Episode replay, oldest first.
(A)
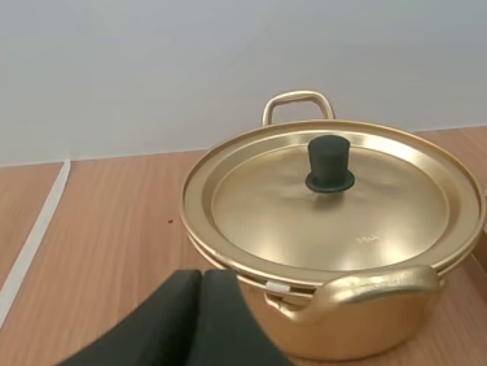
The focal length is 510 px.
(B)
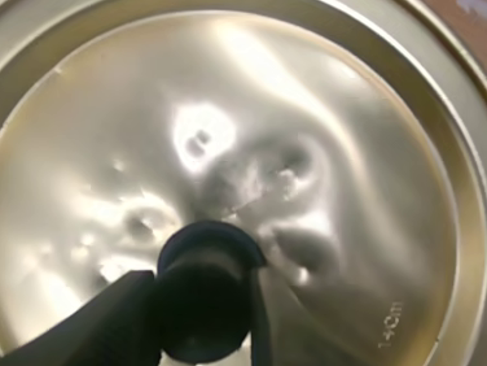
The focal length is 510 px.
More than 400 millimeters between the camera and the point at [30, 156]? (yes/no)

No.

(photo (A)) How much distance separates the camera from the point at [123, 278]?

350 millimeters.

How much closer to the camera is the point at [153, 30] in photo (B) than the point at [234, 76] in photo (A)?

319 millimeters.

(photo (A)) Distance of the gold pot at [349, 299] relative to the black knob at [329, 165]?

95 millimeters.

